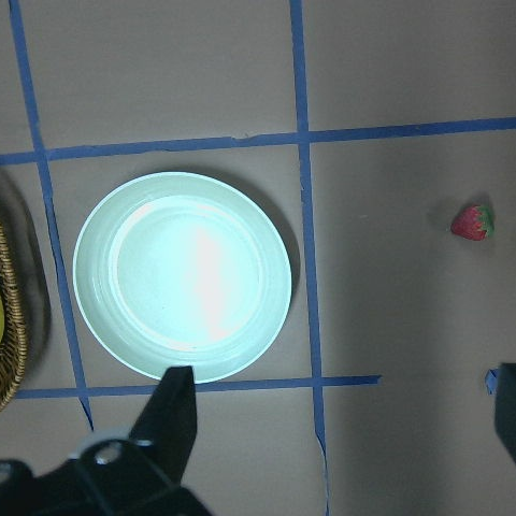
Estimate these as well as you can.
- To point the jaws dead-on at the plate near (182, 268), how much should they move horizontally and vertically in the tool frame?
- Left: 5.3in, down: 1.4in
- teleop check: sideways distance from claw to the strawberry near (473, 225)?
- Right: 4.8in
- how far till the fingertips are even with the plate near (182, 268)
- About 11.9in
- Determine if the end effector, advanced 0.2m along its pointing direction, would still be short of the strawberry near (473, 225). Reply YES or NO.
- YES
